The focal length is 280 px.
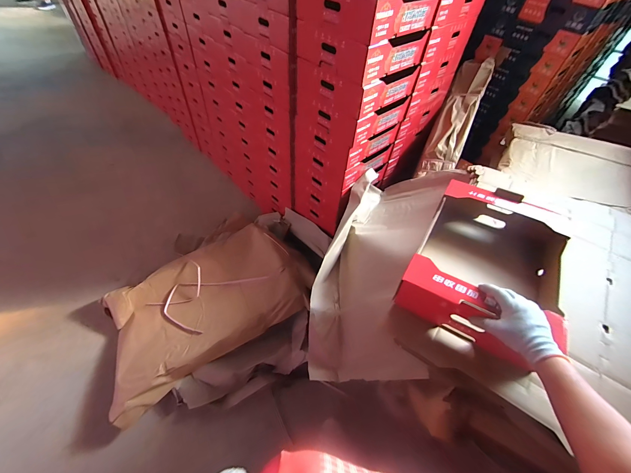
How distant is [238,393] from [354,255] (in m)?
0.720

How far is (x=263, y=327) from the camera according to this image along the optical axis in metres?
1.146

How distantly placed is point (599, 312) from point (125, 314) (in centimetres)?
166.2

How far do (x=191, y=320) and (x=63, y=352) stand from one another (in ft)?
1.876

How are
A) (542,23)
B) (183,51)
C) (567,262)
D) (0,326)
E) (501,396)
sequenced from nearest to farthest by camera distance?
(501,396) → (567,262) → (542,23) → (0,326) → (183,51)

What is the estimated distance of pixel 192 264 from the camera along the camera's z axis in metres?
1.315

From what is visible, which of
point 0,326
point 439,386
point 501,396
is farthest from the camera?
point 0,326

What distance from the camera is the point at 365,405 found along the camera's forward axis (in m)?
1.221

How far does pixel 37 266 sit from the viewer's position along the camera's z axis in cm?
162.4

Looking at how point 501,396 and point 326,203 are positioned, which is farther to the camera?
point 326,203

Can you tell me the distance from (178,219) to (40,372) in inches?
43.90

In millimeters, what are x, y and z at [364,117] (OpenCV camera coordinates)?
(154, -378, 875)

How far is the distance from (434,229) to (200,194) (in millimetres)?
1878

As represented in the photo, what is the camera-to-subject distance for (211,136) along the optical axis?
1890mm

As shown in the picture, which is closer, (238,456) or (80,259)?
(238,456)

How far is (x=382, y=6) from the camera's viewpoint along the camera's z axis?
2.203ft

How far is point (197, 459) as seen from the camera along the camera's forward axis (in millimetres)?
1100

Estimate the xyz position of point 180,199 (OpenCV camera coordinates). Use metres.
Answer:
(-1.036, -0.281, 2.116)

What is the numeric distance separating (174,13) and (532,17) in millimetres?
1699

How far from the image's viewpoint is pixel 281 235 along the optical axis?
1507 millimetres

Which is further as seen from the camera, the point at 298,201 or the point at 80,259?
the point at 80,259

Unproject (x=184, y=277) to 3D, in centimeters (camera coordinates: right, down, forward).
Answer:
(-62.0, 19.3, 130.4)

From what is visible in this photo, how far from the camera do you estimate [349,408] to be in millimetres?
1234
